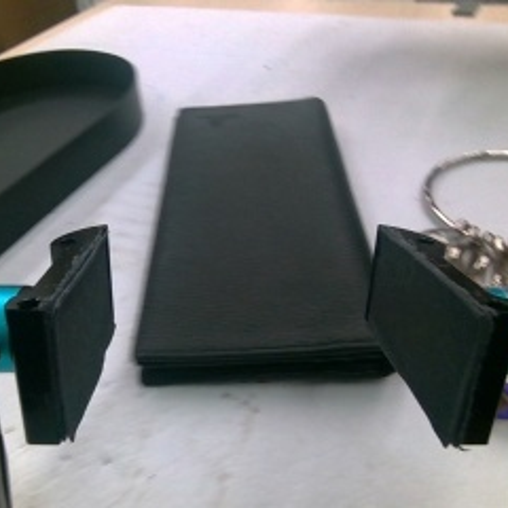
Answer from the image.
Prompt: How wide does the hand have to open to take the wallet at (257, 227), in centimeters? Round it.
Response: 9 cm

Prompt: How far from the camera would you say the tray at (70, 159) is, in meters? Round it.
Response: 0.25 m

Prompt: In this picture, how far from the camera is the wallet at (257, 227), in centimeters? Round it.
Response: 20 cm

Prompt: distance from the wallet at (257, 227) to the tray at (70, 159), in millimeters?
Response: 116 mm

